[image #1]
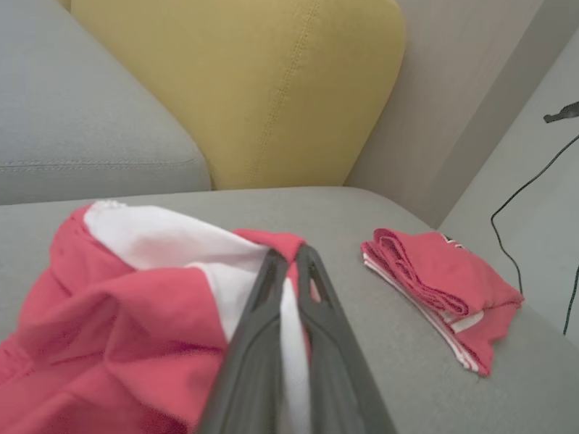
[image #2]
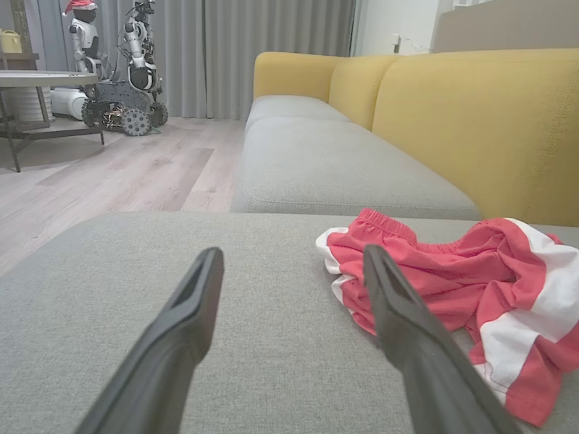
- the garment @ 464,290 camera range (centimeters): 32
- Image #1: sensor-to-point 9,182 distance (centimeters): 40
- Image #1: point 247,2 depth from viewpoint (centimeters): 57
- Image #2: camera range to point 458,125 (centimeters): 97
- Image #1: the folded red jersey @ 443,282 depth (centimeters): 37
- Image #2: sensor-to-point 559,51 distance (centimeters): 75
